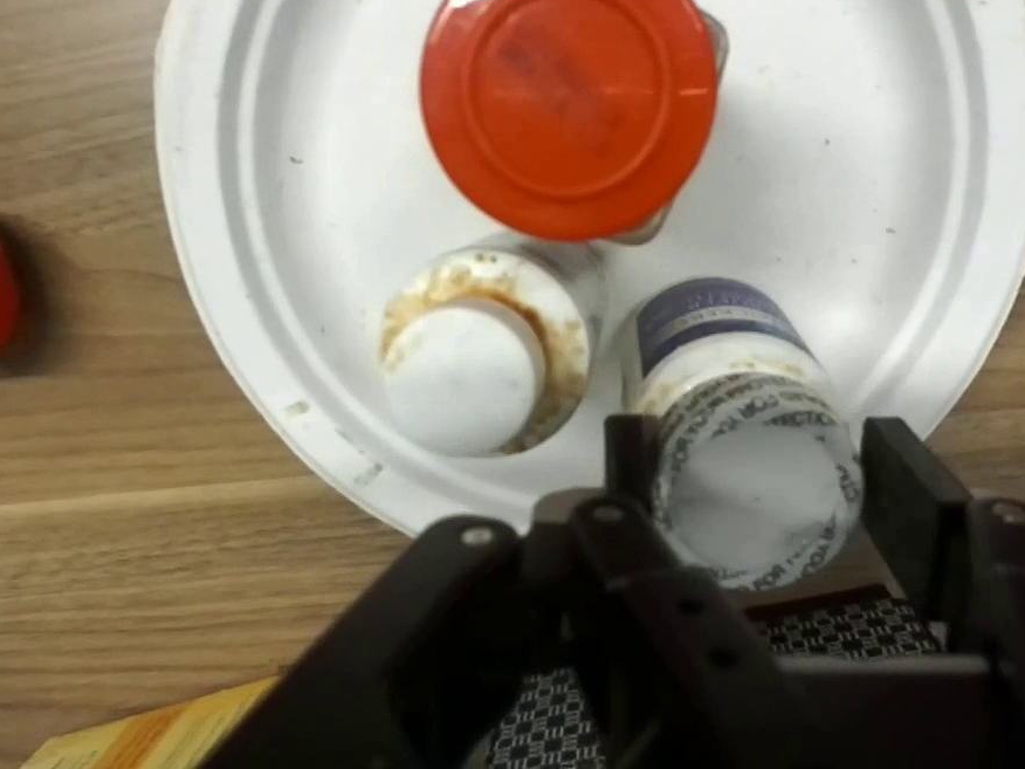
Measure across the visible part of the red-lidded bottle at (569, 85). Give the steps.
Real size ≈ 4.2 cm
Edge pixels: (434, 17), (703, 152)
Apparent size = √((703 − 434)² + (152 − 17)²) = 301 px
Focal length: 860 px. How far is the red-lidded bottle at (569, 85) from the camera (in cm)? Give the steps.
Distance = focal length × real size ÷ apparent size = 860 × 4.2 ÷ 301 = 12.0 cm
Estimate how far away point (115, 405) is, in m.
0.253
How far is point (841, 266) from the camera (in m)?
0.230
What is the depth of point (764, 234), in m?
0.230
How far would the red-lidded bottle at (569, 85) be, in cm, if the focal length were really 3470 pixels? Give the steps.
Distance = focal length × real size ÷ apparent size = 3470 × 4.2 ÷ 301 = 48.4 cm
